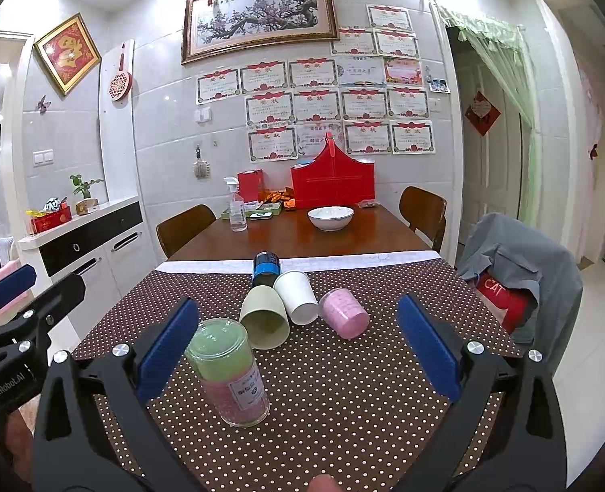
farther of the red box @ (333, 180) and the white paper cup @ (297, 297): the red box
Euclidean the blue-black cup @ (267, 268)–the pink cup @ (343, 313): 20 cm
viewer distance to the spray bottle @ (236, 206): 95 cm
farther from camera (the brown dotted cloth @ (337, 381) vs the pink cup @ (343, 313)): the pink cup
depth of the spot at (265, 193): 134 cm
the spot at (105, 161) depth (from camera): 130 cm
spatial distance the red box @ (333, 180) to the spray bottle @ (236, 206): 49 cm
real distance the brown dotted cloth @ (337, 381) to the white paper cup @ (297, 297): 16 cm
